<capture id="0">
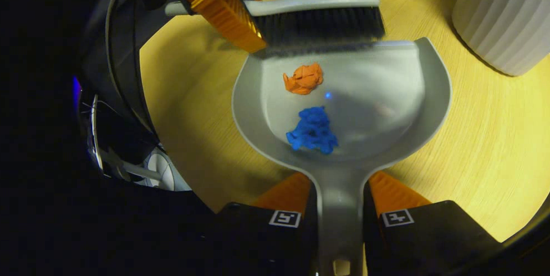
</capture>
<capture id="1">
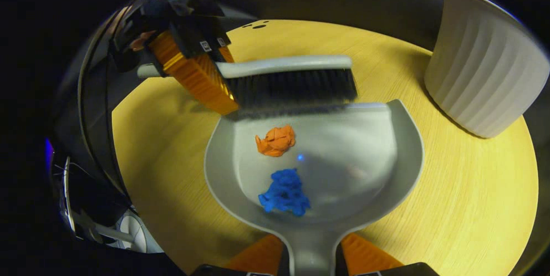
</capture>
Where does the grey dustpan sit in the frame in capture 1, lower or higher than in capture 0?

lower

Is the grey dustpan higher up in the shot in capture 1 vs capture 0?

no

